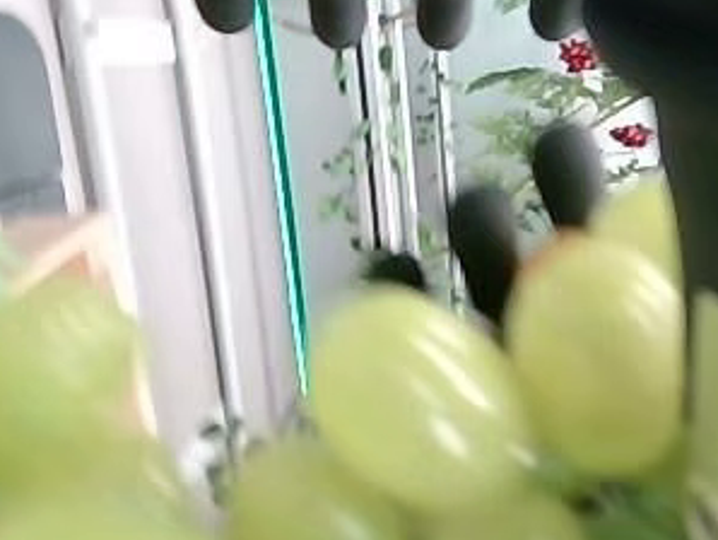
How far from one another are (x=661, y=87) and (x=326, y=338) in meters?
0.057

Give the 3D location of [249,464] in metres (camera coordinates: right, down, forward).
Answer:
(-0.014, 0.025, 0.100)

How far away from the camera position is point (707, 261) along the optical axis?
6.2 cm

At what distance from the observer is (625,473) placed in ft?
0.306

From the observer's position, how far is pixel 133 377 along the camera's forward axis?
0.101 meters

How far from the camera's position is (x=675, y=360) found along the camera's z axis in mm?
93

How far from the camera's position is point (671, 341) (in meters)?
0.096

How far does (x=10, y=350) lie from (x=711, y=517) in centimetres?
7.9

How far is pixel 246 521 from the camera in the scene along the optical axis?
0.093m

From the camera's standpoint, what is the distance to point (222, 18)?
0.176m

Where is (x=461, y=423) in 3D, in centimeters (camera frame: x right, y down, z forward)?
(1.2, 1.8, 9.0)

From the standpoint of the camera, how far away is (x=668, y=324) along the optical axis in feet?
0.318

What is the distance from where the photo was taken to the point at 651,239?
119 millimetres

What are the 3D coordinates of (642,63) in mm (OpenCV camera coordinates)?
(23, -17, 58)
